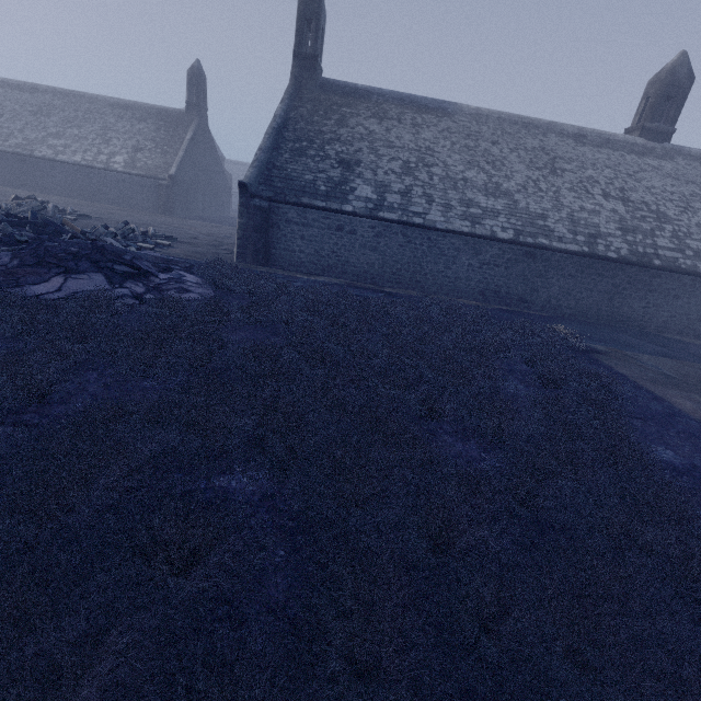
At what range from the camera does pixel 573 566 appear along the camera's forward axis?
119 inches

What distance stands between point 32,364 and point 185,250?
1296 centimetres

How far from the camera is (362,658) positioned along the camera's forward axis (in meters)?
2.22

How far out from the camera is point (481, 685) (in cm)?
242

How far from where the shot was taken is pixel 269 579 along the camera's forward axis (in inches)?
107

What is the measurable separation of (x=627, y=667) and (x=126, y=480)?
13.1ft

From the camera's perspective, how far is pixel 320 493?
131 inches

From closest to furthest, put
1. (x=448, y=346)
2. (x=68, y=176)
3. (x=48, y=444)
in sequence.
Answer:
1. (x=48, y=444)
2. (x=448, y=346)
3. (x=68, y=176)

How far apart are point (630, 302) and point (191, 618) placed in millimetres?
19701

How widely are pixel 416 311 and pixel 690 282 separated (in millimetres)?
13683

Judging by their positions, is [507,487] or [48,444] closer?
[48,444]

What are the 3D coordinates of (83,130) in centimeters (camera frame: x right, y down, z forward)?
(-2339, -1926, 3073)

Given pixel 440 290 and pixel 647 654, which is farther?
pixel 440 290

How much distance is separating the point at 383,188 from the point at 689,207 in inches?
599

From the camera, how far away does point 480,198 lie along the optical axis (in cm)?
1580

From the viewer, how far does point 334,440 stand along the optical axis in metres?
4.12

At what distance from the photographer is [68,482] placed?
2852 millimetres

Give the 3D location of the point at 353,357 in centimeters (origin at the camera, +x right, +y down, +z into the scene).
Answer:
(6, 14, 705)

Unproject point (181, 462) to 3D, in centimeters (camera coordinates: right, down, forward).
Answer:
(-174, 116, 361)

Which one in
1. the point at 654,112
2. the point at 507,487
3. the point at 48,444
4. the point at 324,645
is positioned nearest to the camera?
the point at 324,645

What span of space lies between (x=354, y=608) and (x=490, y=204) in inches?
664

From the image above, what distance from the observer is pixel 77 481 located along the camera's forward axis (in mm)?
3033

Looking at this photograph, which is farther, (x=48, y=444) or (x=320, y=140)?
(x=320, y=140)
